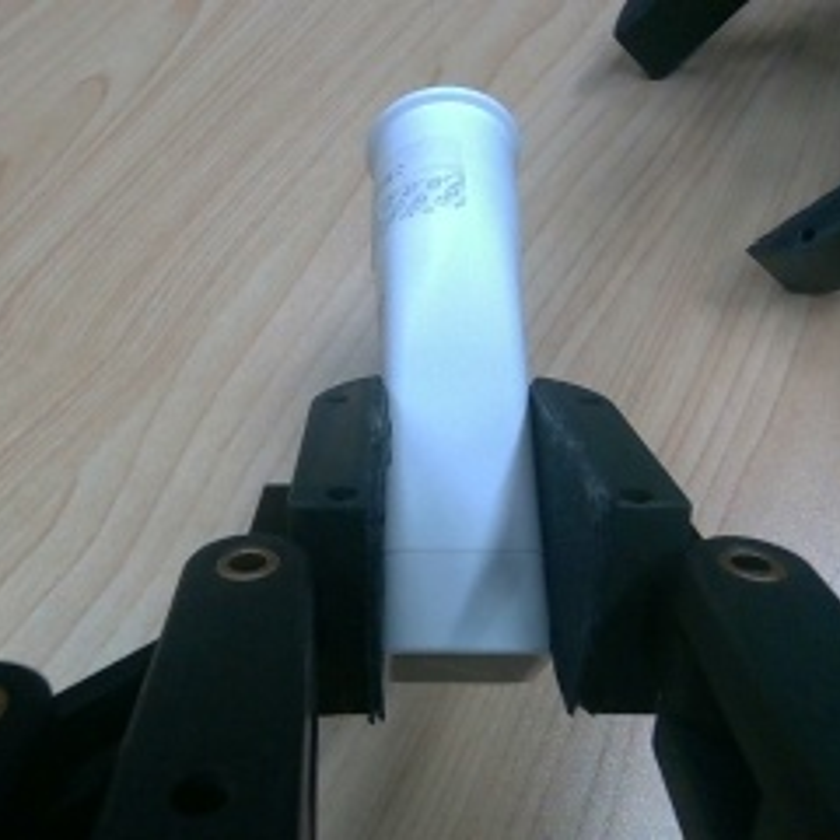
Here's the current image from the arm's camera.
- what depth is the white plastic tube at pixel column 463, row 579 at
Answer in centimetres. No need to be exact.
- That's 8 centimetres.
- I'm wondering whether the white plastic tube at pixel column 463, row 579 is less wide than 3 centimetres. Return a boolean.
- True
